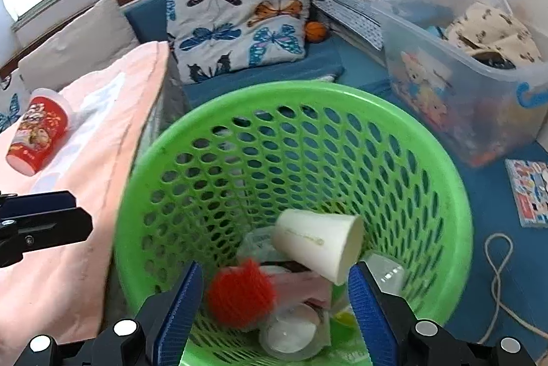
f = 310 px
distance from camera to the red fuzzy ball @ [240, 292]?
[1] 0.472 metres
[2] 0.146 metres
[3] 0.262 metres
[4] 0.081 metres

[3]

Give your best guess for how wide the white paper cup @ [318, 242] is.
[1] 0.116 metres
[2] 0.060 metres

[2]

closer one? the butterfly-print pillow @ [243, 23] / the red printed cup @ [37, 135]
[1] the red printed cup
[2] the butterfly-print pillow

[1]

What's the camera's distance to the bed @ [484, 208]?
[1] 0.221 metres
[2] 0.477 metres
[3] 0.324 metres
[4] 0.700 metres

[2]

